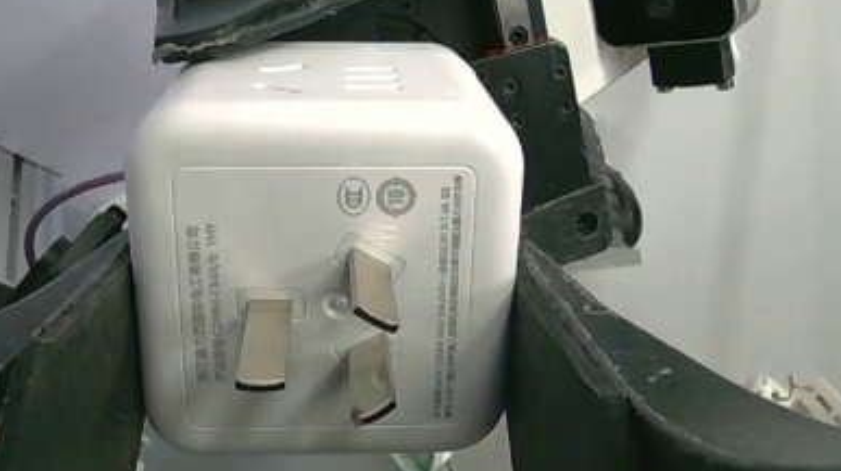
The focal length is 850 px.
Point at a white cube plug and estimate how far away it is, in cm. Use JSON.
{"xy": [324, 189], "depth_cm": 11.7}
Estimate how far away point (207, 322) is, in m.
0.122
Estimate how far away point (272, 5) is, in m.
0.154
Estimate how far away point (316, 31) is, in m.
0.223
